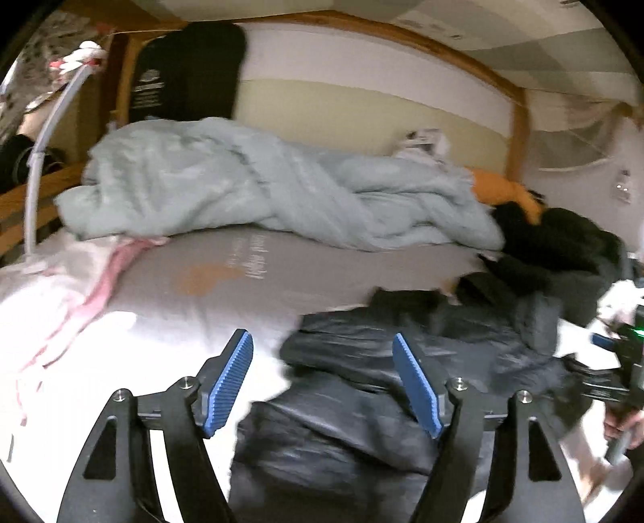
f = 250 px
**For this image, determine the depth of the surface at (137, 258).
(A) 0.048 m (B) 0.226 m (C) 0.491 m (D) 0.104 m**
C

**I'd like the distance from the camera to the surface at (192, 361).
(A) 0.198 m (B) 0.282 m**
B

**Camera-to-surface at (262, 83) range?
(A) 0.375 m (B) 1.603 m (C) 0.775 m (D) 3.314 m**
C

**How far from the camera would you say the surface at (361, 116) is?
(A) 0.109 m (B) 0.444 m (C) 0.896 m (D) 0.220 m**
C

